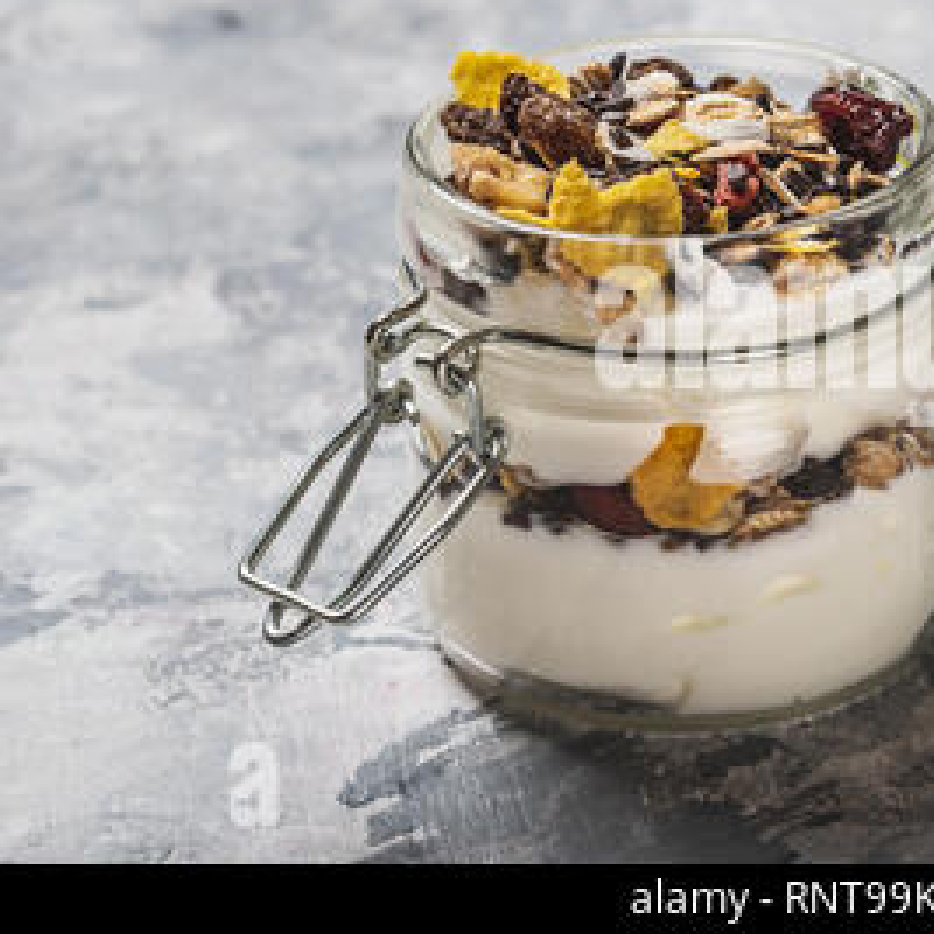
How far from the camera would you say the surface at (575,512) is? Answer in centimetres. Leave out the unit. 46.6
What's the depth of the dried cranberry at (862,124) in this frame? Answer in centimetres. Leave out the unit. 48.9
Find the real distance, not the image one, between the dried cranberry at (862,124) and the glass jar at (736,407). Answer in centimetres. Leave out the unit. 5.5
